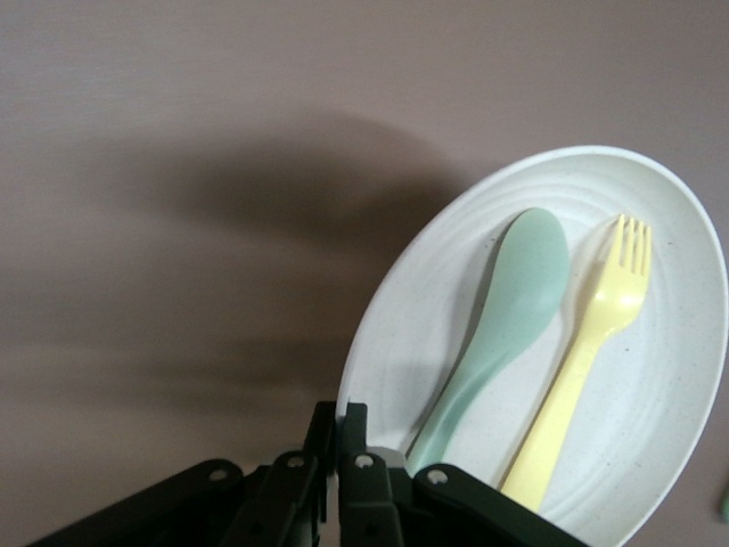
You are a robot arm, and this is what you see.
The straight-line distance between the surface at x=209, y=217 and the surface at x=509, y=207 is 14.0 centimeters.
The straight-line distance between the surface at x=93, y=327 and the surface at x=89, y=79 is 11.2 centimeters.
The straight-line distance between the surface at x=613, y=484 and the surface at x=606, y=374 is 5.8 centimeters.
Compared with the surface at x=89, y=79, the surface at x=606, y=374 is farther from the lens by 3.8 centimeters.
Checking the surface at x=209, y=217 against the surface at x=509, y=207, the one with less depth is the surface at x=509, y=207.
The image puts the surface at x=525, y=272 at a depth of 17.5 centimeters.
